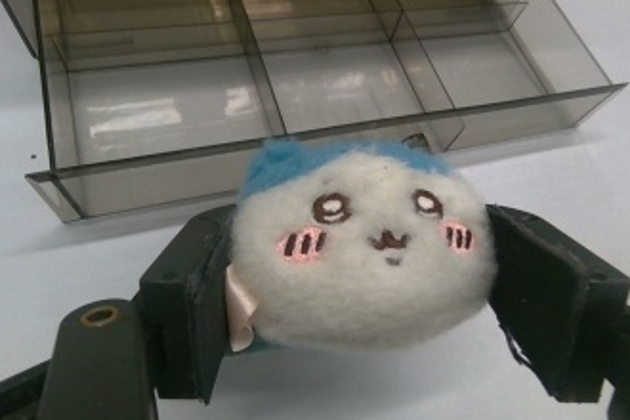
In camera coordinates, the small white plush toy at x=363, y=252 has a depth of 2.9 in.
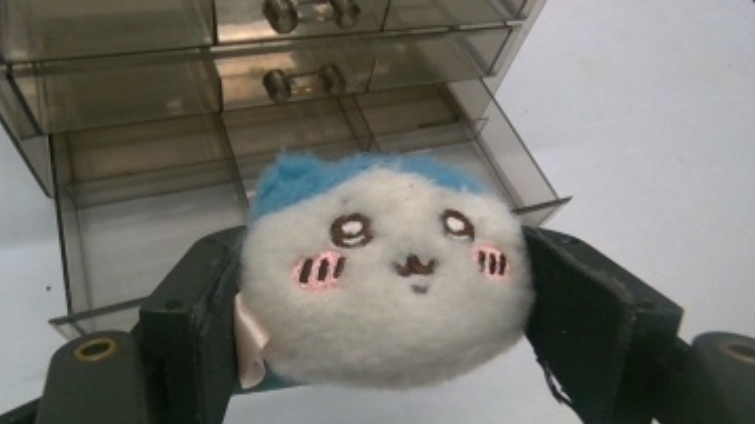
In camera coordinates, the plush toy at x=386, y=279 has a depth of 2.9 in.
